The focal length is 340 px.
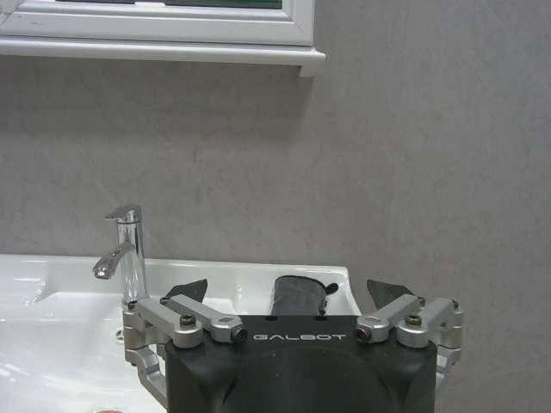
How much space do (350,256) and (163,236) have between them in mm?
385

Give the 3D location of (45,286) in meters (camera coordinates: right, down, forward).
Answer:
(-0.442, 0.151, 0.649)

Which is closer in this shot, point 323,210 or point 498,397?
point 323,210

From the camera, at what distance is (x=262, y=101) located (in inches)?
24.81

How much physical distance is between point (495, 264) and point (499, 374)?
26.1cm

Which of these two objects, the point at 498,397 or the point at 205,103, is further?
the point at 498,397

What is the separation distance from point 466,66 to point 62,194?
2.672 ft

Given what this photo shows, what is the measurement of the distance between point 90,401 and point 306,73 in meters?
0.67

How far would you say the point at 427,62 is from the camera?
61.9 cm

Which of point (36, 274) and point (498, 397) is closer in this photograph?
point (36, 274)

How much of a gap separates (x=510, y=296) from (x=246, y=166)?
618mm

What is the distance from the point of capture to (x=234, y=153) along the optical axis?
0.65 meters

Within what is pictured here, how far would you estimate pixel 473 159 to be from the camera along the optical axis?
2.142 ft

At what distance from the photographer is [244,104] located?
631mm

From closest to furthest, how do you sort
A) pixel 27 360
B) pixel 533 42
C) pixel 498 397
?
pixel 27 360
pixel 533 42
pixel 498 397

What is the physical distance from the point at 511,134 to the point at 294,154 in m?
0.42

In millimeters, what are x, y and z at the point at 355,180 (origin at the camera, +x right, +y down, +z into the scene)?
(165, -58, 661)

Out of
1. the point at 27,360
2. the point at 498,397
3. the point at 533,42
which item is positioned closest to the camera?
the point at 27,360

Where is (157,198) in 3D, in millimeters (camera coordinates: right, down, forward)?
(-227, -22, 664)

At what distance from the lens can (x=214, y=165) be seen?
0.65 metres

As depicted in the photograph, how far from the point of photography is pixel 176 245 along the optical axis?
0.68 meters

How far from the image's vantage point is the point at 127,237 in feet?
1.91

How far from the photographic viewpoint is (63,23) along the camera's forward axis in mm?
496
